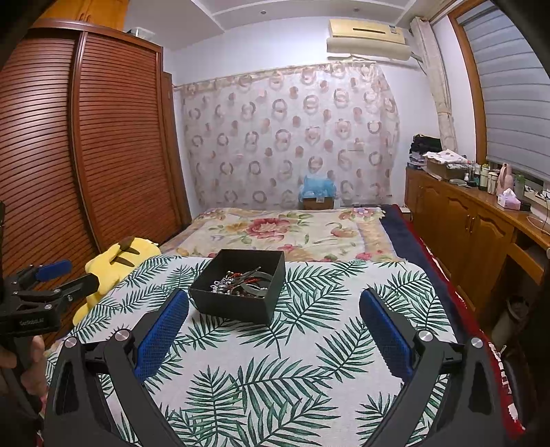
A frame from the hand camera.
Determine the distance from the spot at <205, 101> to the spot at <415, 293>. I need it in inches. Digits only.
95.9

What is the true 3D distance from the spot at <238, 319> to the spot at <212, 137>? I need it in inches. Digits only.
86.5

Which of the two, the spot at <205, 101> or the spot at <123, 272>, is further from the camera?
spot at <205, 101>

